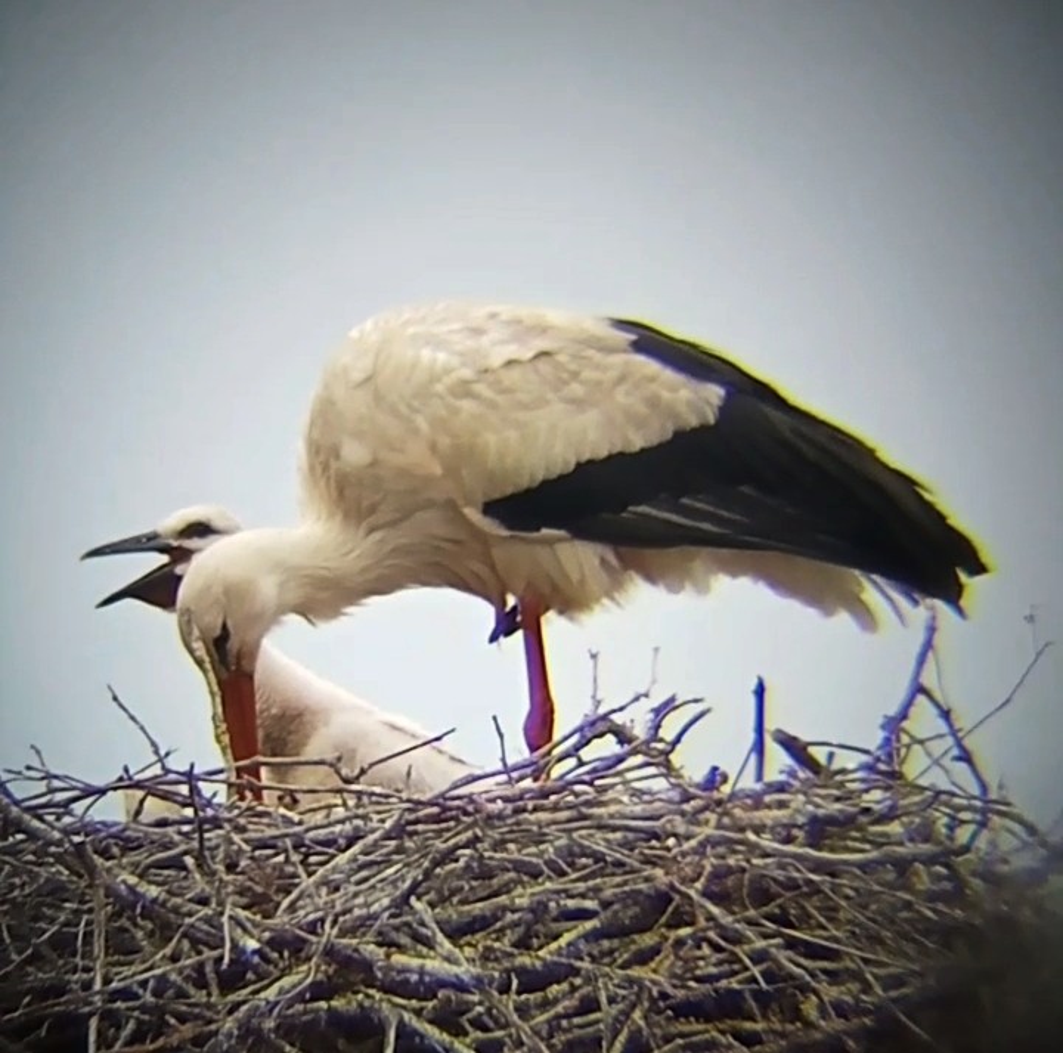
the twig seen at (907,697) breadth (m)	0.01
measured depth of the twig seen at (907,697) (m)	2.16
